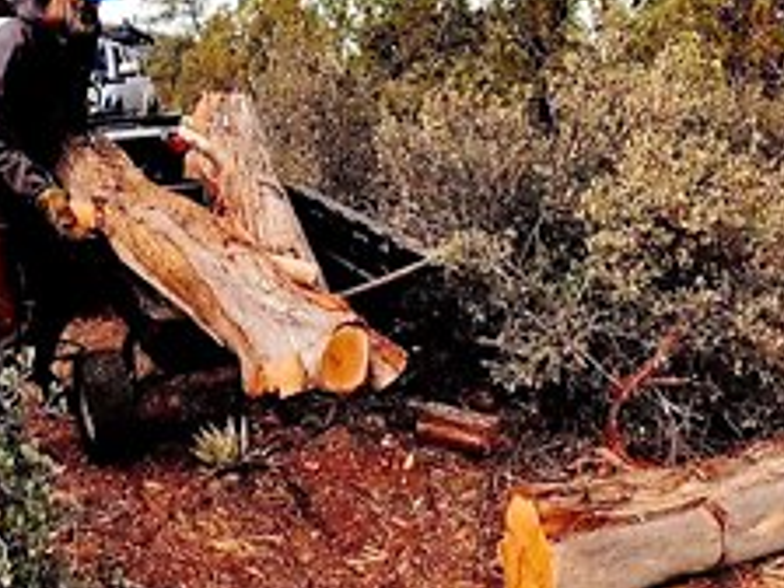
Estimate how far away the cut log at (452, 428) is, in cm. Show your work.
Edges: (415, 418), (503, 439)
Physical size ≈ 35.1 cm
Size in the image = sqrt((503 - 415)^2 + (439 - 418)^2) = 90 px
Focal length ≈ 1520 px
Distance = focal length * physical size / size in the image = 1520 * 35.1 / 90 = 592.8 cm
